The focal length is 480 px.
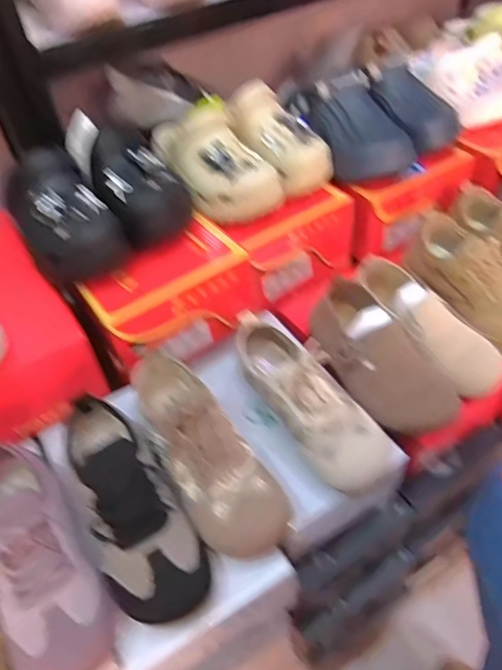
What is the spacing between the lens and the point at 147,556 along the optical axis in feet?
1.292

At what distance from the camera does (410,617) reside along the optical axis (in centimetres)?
85.1

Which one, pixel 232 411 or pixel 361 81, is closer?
pixel 232 411

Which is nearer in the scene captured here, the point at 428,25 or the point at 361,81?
the point at 361,81

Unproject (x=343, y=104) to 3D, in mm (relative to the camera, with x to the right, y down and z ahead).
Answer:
(127, -317, 685)

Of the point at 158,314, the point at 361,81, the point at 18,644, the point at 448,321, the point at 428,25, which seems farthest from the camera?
the point at 428,25

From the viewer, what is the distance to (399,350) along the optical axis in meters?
0.553

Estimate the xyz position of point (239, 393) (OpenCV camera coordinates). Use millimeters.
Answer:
(-14, 72, 592)

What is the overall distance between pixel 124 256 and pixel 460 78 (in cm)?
58.7

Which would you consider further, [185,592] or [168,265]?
[168,265]

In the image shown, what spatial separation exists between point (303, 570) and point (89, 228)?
44.8 cm

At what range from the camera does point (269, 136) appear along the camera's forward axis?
0.641 m

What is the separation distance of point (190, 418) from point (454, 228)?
0.446 meters

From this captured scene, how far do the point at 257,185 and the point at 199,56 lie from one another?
0.723 m

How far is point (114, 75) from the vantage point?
2.395ft

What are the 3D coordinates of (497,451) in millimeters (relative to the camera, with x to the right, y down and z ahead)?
(317, 151, 622)

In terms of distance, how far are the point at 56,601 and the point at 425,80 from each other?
2.695 ft

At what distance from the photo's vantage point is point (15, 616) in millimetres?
371

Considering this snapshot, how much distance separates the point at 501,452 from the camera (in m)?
0.622

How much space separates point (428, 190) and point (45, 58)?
0.548m

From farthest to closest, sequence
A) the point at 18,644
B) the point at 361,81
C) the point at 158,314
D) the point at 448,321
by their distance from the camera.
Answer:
the point at 361,81 → the point at 448,321 → the point at 158,314 → the point at 18,644

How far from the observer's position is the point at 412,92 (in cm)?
71.2

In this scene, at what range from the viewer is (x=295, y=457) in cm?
54.1
